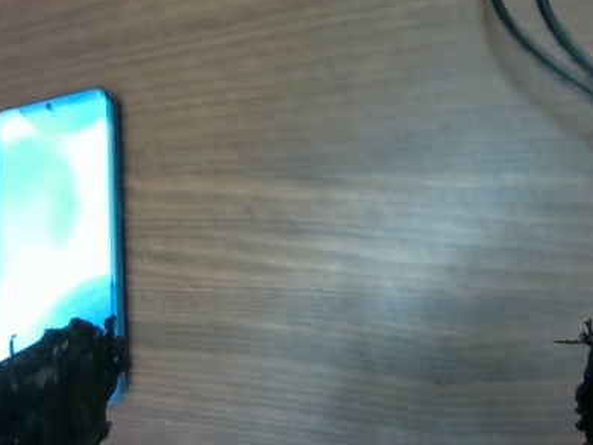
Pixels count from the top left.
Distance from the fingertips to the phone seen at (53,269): 0.213 m.
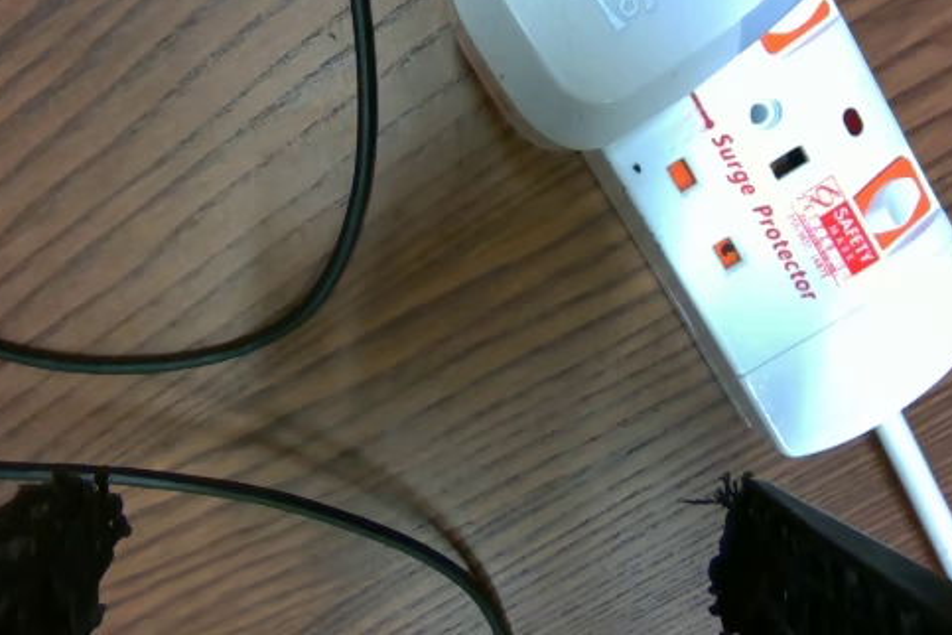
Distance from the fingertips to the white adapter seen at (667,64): 0.086 m.
